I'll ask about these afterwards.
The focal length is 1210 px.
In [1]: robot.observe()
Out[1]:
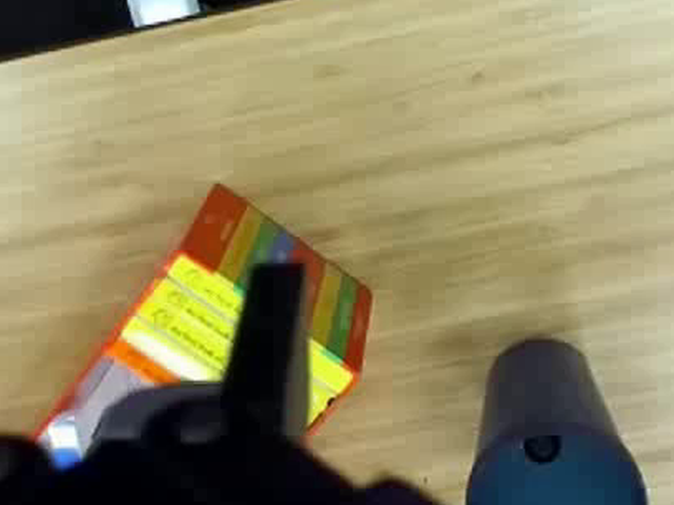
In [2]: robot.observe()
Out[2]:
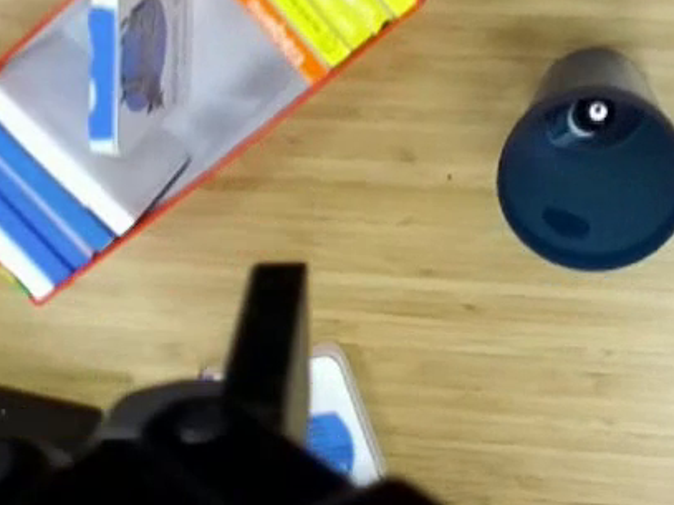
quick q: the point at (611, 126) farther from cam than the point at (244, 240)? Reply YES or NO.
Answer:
NO.
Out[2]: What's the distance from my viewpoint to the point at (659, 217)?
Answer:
54.3 cm.
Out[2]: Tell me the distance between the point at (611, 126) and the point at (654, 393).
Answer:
21.4 cm.
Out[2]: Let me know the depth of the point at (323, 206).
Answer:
69.6 cm.
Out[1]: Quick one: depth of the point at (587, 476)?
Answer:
59.4 cm.
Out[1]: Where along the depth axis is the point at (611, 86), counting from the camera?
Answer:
61.4 cm.
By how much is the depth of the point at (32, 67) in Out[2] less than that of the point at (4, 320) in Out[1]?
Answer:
11.8 cm.
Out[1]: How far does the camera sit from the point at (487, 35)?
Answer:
61.2 cm.
